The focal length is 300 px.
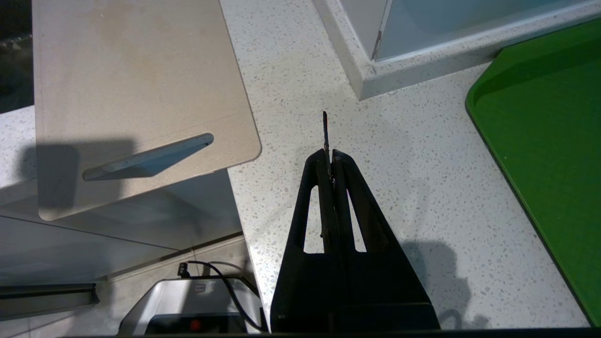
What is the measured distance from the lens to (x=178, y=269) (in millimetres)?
1073

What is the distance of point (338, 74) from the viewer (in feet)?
1.50

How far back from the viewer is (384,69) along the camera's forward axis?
0.40 meters

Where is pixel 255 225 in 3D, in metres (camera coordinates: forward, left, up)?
(0.389, 0.061, -0.071)

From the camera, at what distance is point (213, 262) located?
3.511 feet

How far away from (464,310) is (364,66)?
1.036 ft

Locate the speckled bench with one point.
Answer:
[399,155]

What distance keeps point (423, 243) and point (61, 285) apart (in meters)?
1.05

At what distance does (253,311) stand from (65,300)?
1.849 ft

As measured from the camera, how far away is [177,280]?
0.99m

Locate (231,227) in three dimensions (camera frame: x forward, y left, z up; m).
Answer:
(0.873, 0.205, -0.166)

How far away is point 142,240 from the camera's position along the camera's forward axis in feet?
2.36

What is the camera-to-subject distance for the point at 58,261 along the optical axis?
0.69 meters

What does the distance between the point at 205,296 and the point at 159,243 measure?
0.28 meters

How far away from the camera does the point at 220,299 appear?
96.3 cm
